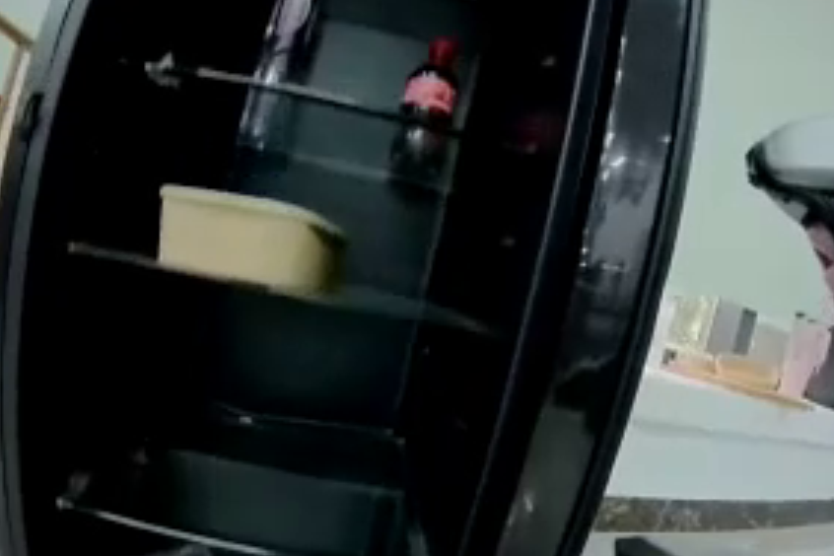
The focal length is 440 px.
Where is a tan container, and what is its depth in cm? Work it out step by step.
Position in the image: (255, 241)
Endpoints: (241, 278), (257, 200)
Size in pixels = √((257 - 241)² + (278 - 200)²) = 80 px
Actual size ≈ 5.0 cm
Depth = focal length · actual size / size in pixels = 440 · 5.0 / 80 = 27.5 cm
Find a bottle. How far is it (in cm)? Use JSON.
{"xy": [294, 13], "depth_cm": 44.6}
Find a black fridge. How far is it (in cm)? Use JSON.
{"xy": [385, 456], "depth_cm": 52.6}
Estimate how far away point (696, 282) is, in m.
1.166
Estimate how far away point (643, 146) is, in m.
0.217
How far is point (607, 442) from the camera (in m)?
0.243
